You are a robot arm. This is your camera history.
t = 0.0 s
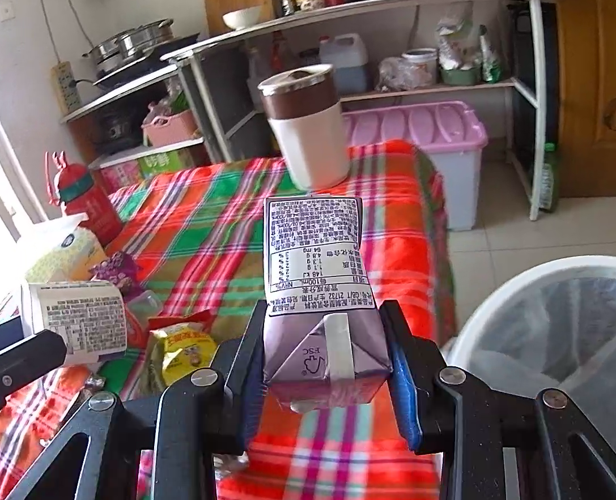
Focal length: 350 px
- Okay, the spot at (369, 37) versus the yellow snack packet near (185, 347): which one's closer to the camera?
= yellow snack packet near (185, 347)
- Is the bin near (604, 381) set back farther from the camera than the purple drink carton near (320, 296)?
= Yes.
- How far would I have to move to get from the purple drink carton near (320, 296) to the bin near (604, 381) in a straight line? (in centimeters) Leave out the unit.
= 32.3
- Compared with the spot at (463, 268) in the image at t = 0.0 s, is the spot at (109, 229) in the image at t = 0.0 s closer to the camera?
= Yes.
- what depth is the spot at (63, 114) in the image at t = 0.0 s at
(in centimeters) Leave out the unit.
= 111.9
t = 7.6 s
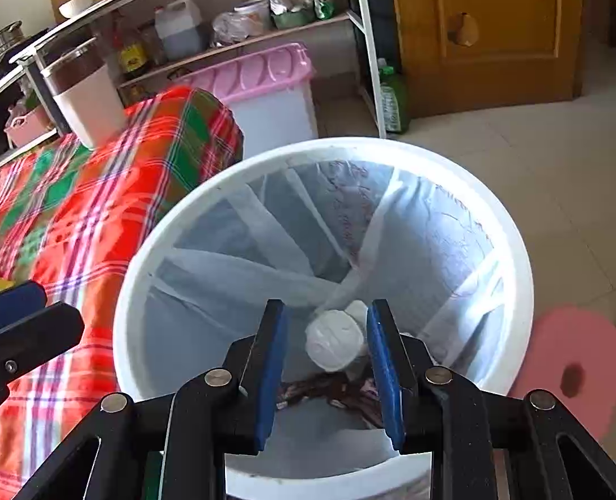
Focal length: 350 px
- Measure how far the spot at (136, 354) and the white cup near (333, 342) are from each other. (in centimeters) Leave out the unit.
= 14.4
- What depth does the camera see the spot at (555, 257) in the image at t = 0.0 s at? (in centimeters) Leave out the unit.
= 81.9
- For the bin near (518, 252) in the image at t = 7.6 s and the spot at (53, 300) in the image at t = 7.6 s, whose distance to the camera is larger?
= spot at (53, 300) in the image at t = 7.6 s
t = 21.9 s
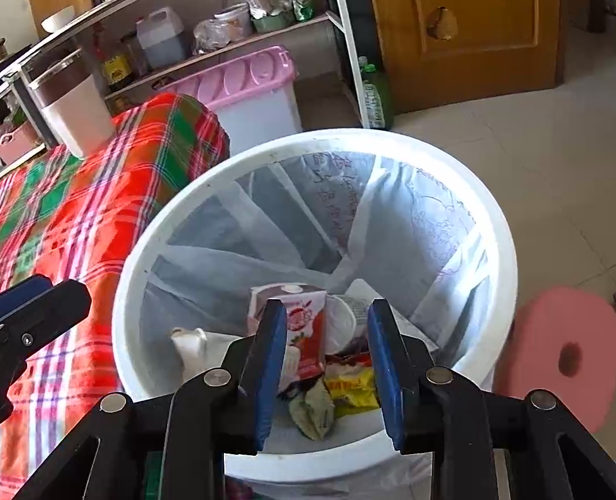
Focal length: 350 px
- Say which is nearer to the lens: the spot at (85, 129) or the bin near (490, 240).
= bin near (490, 240)
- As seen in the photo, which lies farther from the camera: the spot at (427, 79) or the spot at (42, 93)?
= spot at (427, 79)
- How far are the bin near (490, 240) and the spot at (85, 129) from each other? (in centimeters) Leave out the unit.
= 45.3
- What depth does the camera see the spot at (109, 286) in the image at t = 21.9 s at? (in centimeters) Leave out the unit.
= 21.5
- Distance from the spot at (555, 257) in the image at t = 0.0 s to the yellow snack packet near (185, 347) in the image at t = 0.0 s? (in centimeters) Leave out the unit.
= 98.6
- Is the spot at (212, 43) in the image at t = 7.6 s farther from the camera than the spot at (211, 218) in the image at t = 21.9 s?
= Yes.
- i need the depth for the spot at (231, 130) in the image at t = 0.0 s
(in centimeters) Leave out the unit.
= 111.4
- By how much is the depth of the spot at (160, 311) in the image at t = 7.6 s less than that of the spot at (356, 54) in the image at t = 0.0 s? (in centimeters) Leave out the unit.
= 81.4
